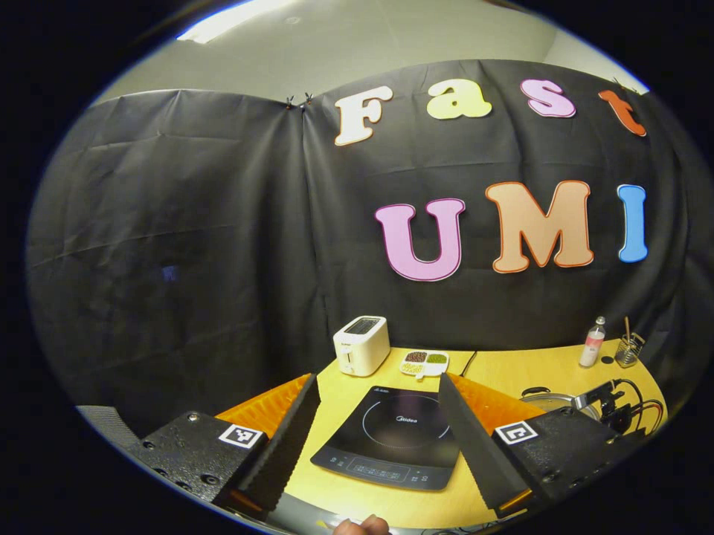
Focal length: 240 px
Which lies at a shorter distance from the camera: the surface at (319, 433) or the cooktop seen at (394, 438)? the cooktop seen at (394, 438)
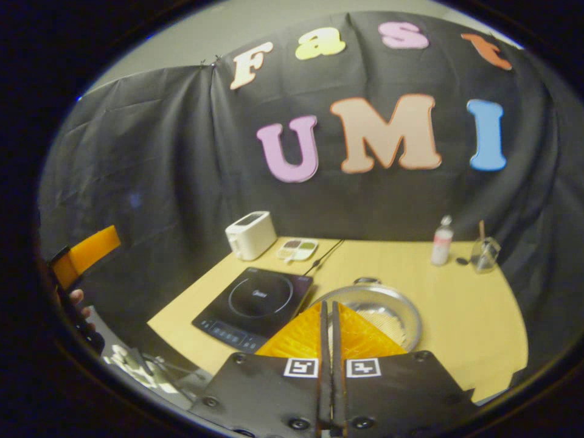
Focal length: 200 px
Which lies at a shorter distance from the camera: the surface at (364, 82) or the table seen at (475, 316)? the table seen at (475, 316)
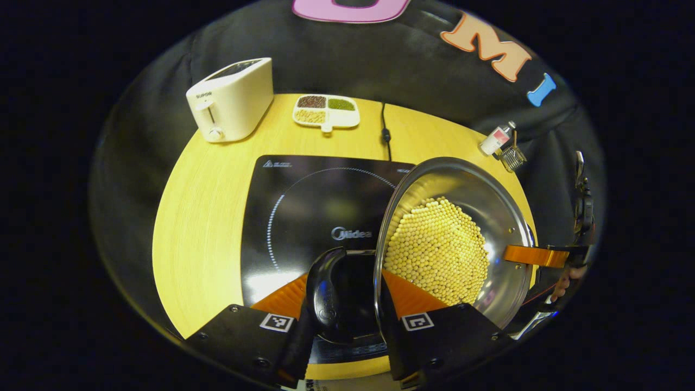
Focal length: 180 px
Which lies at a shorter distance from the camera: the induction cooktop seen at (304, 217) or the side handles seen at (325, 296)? the side handles
